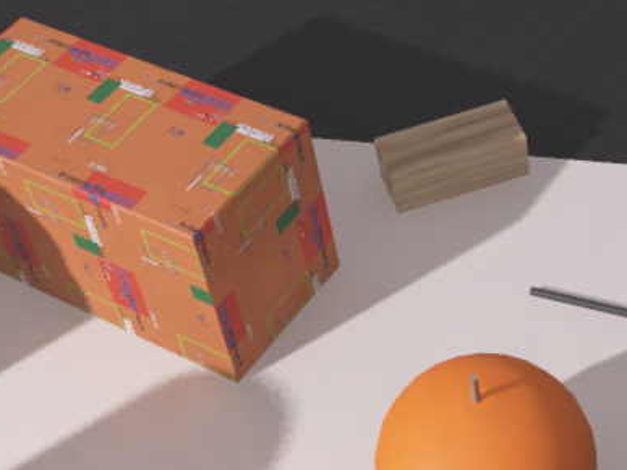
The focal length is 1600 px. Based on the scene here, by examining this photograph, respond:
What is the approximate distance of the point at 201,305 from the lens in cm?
53.7

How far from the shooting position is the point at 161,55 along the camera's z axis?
700mm

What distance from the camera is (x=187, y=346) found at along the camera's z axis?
22.25 inches

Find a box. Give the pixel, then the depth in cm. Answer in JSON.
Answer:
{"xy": [130, 193], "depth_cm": 52.9}

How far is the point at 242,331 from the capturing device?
552mm

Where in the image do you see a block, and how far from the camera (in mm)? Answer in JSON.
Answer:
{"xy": [452, 156], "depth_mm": 597}

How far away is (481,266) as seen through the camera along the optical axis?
58.1 cm

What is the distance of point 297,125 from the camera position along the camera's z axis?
54.0 centimetres

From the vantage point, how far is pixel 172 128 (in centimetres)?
54.9
